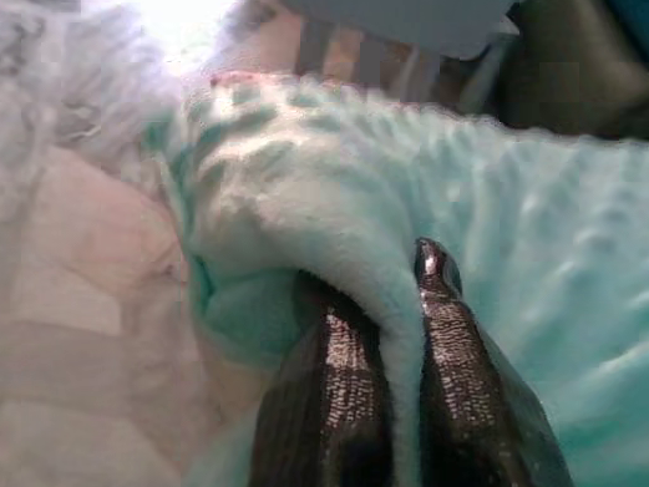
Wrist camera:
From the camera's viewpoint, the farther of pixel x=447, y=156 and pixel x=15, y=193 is pixel x=15, y=193.
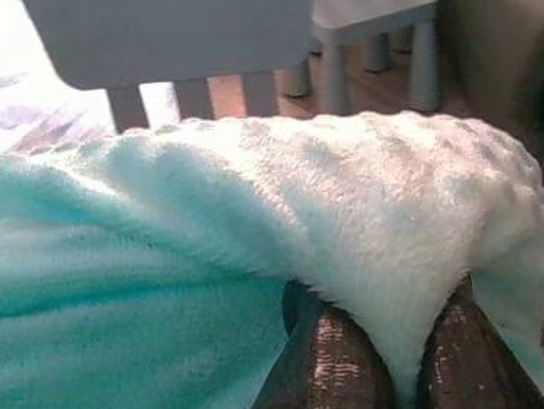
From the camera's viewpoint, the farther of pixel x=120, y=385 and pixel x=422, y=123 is pixel x=422, y=123.
